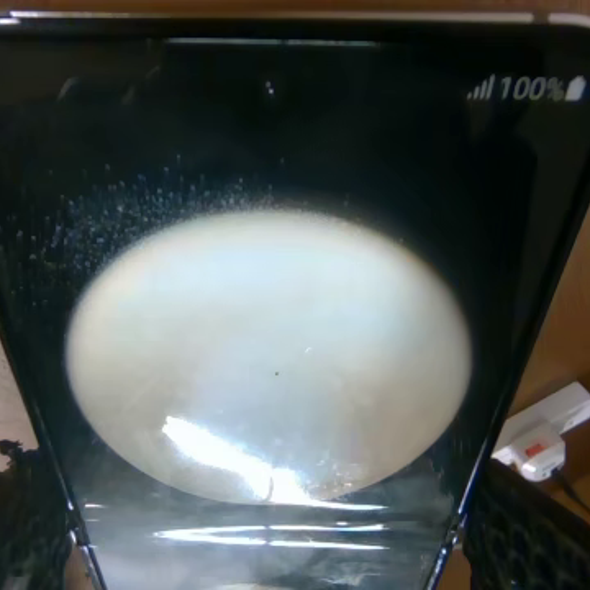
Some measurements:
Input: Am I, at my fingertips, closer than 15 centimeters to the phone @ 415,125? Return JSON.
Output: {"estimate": true}
